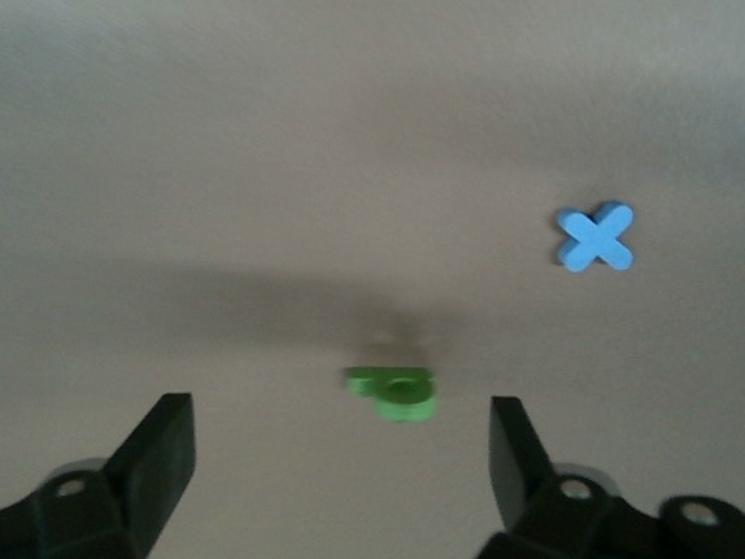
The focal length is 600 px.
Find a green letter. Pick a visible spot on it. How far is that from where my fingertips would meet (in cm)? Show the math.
Where the fingertips would meet: pixel (340, 438), depth ≈ 16.4 cm
Green letter: pixel (394, 390), depth ≈ 22.4 cm
Ahead = object depth - fingertip depth = 22.4 - 16.4 = 6.0 cm
Right of the fingertips ≈ 1.6 cm
Down from the fingertips ≈ 0.5 cm
Distance = sqrt(ahead^2 + right^2 + down^2) = sqrt(6.0^2 + 1.6^2 + 0.5^2) = 6.2 cm
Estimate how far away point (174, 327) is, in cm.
23.2
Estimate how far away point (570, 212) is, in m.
0.217
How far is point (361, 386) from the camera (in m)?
0.229
